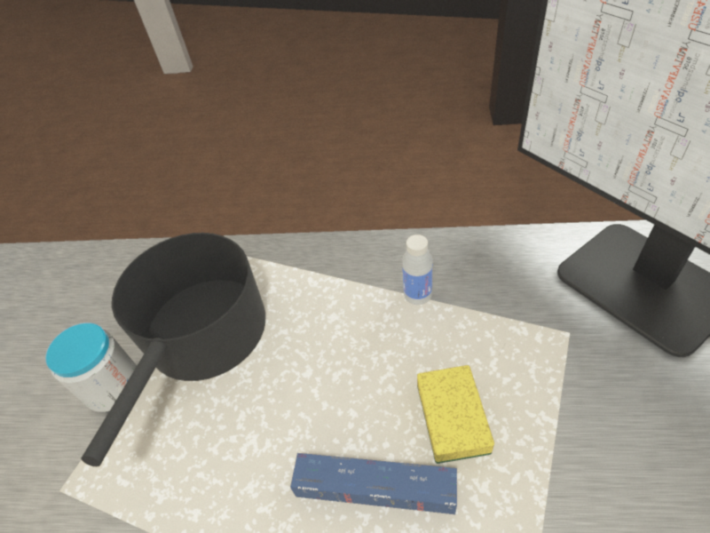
Input: i need the depth for the point at column 566, row 99
Reply in plain English.
Output: Its depth is about 720 mm.
Input: Is the box at column 375, row 482 more distant from the camera than 1000 mm?
Output: No
Input: What's the distance to the bottle at column 417, row 271 from the camera position? Reply in plain English.
Output: The depth is 746 mm.
Input: distance from camera to the sponge at column 454, row 415? Reply in plain English.
Output: About 650 mm.
Input: How far from the camera would you say the jar at column 90, row 365 is? Reply in plain English.
Output: 665 mm from the camera.
Input: I'd like the distance from the camera to the point at column 398, row 498. Reply in plain English.
Output: The depth is 587 mm.
